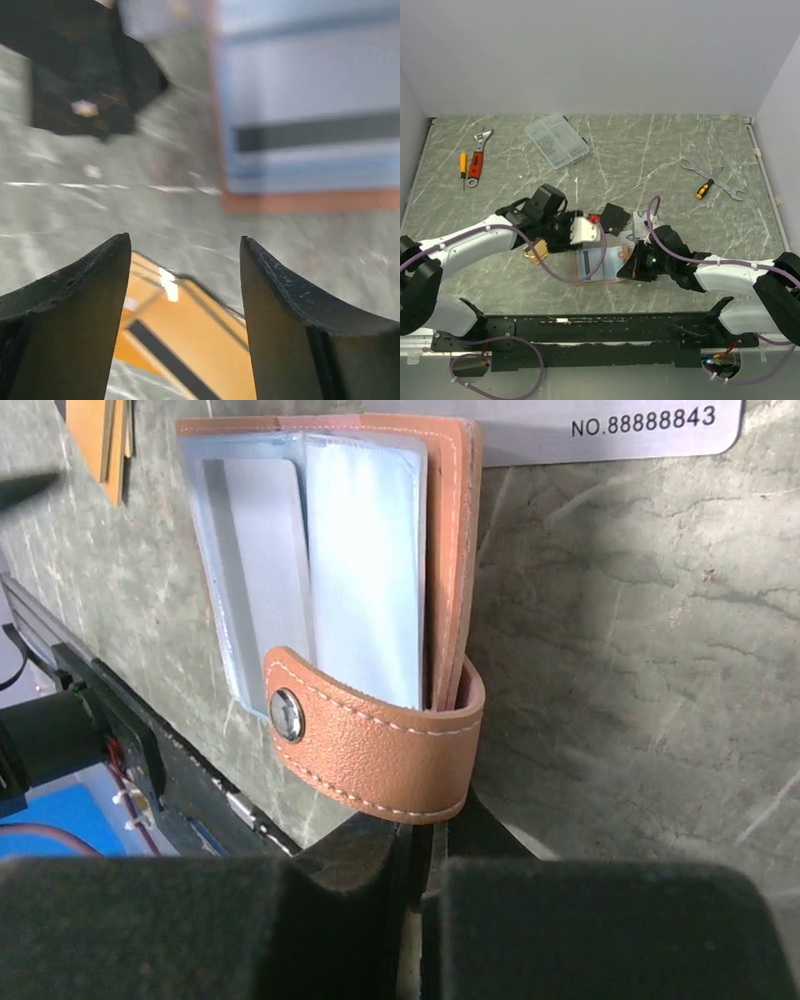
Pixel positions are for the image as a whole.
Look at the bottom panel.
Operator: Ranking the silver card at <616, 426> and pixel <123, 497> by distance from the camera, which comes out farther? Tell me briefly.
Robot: Pixel <123, 497>, by depth.
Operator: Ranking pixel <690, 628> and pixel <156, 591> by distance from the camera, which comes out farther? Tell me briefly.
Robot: Pixel <156, 591>, by depth.
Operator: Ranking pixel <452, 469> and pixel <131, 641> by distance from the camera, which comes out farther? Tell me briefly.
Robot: Pixel <131, 641>, by depth.
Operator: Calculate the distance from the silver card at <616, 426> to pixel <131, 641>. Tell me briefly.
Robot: Somewhere around 13.3 inches.
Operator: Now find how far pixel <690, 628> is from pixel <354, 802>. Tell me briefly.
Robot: About 2.6 inches, straight-line.
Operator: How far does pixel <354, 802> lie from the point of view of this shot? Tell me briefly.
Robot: About 3.7 inches from the camera.
